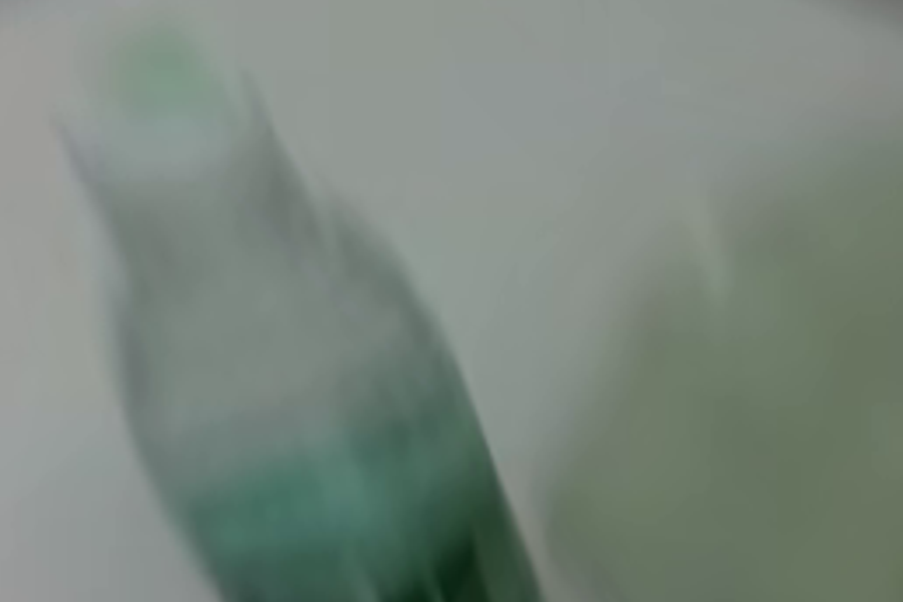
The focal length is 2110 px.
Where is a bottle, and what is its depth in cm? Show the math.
Pixel: (306, 428)
Edges: (152, 475), (428, 315)
Apparent size = sqrt((428 - 152)^2 + (475 - 315)^2) = 319 px
True size ≈ 5.7 cm
Distance from the camera = focal length * true size / apparent size = 2110 * 5.7 / 319 = 37.7 cm
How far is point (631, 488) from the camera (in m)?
0.430
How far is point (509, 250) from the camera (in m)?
0.603
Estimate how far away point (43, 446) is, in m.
0.588
